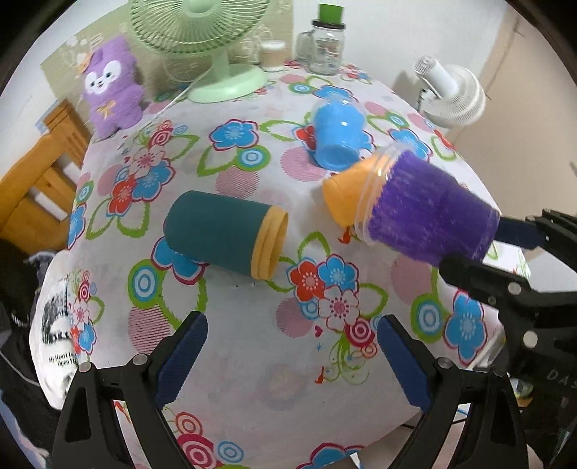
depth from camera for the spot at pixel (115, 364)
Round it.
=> Roughly 17 cm from the viewpoint.
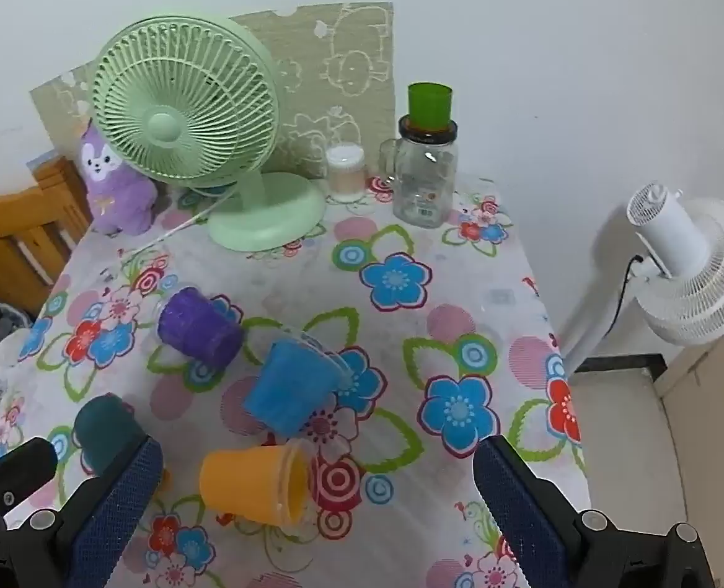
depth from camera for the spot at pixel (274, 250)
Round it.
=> Roughly 50 cm from the viewpoint.
